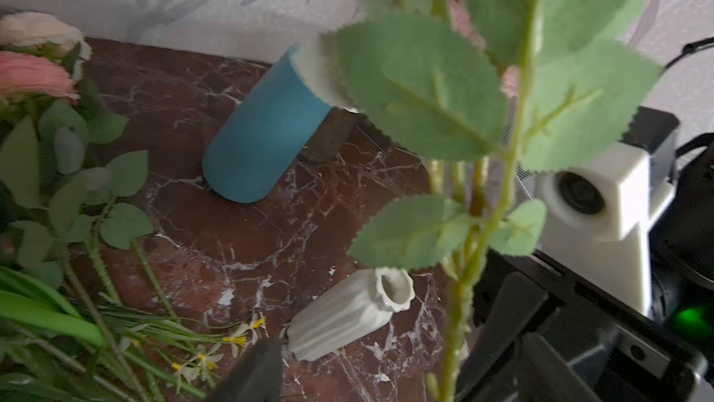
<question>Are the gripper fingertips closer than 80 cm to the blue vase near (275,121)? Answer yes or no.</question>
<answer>yes</answer>
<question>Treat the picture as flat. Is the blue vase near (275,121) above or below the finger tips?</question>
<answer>The blue vase near (275,121) appears above the finger tips in the picture.</answer>
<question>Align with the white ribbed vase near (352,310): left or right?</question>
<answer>The answer is left.</answer>
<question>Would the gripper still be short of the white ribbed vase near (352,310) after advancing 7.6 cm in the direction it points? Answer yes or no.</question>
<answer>yes</answer>
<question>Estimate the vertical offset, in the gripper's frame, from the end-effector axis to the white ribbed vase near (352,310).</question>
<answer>The gripper should go 19.8 cm down.</answer>
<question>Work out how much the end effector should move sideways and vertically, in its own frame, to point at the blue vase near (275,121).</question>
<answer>Go 14.0 cm left and 4.8 cm down.</answer>
